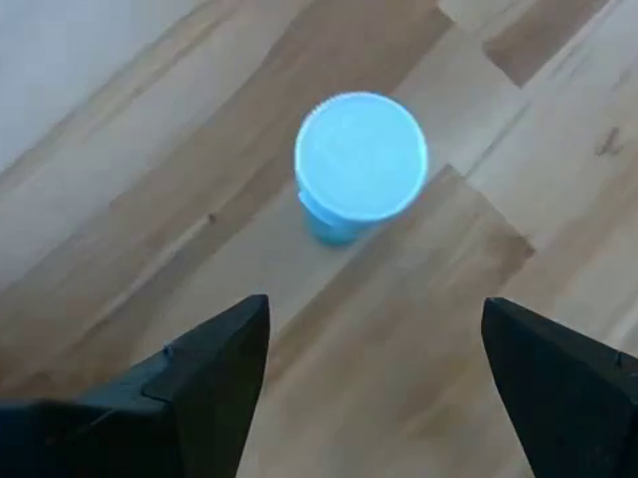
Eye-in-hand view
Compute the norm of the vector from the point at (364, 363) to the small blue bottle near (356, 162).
The distance separating the point at (364, 363) and the small blue bottle near (356, 162) is roughly 3.3 in.
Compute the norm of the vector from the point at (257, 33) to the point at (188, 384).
The distance separating the point at (257, 33) and the point at (188, 384) is roughly 5.1 in.
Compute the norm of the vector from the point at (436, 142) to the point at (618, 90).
The distance separating the point at (436, 142) and the point at (618, 90) is roughly 3.0 in.
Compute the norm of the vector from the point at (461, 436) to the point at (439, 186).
The distance separating the point at (461, 436) and the point at (439, 186) is roughly 3.4 in.
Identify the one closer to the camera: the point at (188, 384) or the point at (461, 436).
Of the two, the point at (188, 384) and the point at (461, 436), the one nearest the camera is the point at (188, 384).
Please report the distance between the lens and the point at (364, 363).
The distance between the lens and the point at (364, 363) is 5.7 in.
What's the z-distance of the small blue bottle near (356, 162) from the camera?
Along the camera's viewing axis, the small blue bottle near (356, 162) is 3.2 in out.
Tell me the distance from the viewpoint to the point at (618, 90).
From the viewpoint of this photo, the point at (618, 90) is 6.2 in away.
